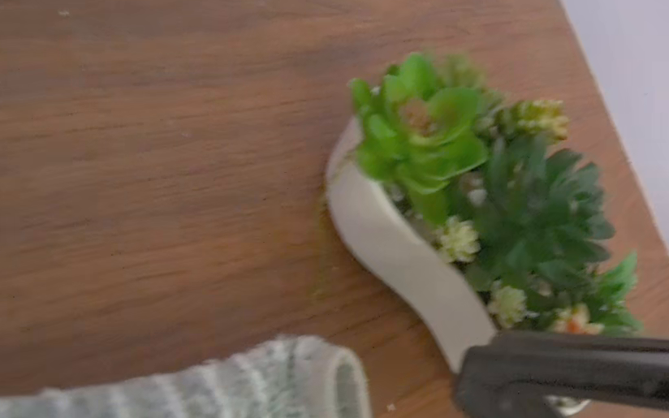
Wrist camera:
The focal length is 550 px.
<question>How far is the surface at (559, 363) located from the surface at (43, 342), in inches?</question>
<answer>6.3 inches</answer>
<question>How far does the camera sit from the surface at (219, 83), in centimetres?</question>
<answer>27.0 centimetres</answer>
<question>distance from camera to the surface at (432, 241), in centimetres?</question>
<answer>22.5 centimetres</answer>
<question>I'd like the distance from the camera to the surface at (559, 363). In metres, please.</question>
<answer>0.125 metres</answer>
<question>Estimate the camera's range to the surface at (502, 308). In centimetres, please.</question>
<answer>21.3 centimetres</answer>
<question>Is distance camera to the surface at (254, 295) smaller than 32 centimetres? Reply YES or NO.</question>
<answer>YES</answer>
